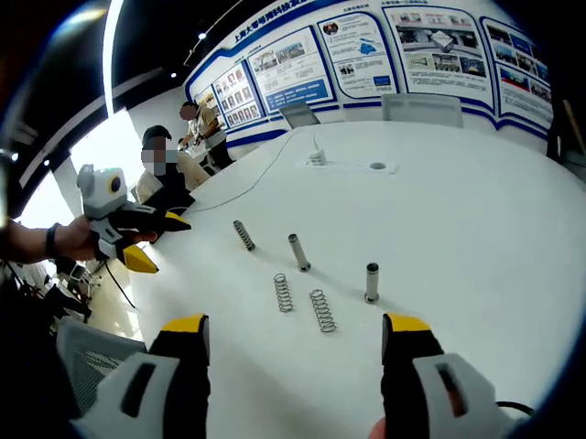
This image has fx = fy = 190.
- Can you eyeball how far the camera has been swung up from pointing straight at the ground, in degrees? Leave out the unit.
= 56
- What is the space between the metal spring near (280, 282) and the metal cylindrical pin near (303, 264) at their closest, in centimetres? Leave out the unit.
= 2.2
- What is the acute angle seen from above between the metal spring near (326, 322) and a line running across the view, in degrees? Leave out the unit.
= 79
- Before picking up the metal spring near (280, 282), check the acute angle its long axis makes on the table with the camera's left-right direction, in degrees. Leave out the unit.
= 76
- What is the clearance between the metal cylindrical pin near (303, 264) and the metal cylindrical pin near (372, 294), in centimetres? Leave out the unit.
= 8.3
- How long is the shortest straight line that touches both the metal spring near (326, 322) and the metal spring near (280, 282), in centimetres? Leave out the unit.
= 2.3
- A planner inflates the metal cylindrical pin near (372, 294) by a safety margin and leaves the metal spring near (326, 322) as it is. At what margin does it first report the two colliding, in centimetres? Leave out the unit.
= 4.1
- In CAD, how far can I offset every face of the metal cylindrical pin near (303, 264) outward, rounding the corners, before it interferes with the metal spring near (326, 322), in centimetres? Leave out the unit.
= 3.7
